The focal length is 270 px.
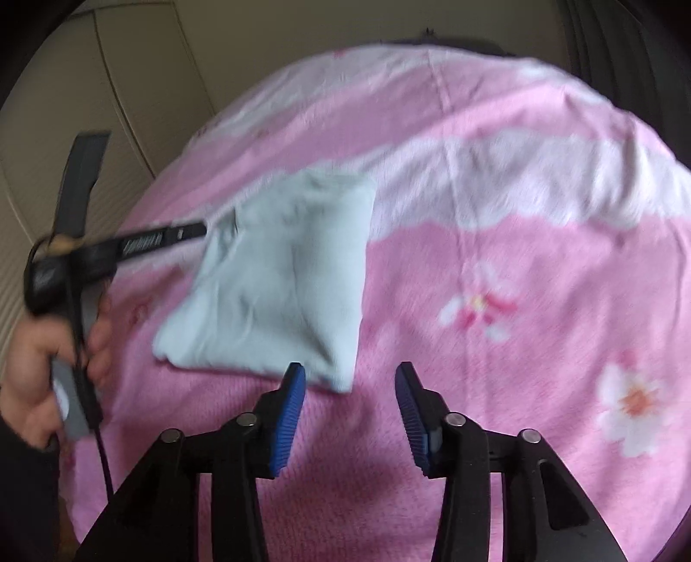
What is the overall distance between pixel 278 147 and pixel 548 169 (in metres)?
0.40

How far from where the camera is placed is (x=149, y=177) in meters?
1.18

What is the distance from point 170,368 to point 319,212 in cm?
17.4

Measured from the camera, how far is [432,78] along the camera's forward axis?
0.985 feet

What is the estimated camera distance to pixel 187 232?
190 millimetres

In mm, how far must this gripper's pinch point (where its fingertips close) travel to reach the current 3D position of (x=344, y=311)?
40

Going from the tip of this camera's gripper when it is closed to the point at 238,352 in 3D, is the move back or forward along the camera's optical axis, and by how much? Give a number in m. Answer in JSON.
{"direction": "forward", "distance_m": 0.032}

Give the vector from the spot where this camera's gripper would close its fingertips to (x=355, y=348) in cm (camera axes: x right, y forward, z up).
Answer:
(0.2, 1.7, 0.8)

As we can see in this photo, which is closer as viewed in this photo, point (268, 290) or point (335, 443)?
point (335, 443)

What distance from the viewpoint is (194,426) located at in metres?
0.13

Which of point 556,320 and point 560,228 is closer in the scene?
point 556,320

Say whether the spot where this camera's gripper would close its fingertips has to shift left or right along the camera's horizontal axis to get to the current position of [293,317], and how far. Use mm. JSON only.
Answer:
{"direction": "left", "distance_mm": 36}

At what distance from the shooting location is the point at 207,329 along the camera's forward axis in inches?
7.18

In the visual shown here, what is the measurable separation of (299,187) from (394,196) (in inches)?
3.49

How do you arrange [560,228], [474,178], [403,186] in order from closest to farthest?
[560,228]
[474,178]
[403,186]

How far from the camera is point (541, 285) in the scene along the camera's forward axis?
5.09 inches

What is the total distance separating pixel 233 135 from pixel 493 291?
24.77 inches

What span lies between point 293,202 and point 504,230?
178 mm

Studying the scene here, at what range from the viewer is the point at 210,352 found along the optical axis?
0.17m

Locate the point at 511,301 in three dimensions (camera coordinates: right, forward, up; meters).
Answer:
(0.092, 0.132, -0.002)

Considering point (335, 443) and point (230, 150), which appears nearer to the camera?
point (335, 443)

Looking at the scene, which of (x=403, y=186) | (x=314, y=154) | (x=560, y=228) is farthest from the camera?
(x=314, y=154)

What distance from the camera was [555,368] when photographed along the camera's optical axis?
0.10 m

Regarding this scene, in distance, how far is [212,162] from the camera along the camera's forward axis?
470 millimetres

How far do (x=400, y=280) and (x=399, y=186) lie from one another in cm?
10.2

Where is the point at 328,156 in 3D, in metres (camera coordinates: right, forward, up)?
(-0.024, 0.280, 0.165)

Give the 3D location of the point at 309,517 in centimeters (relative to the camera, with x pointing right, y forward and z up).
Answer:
(-1.8, 9.2, -10.2)
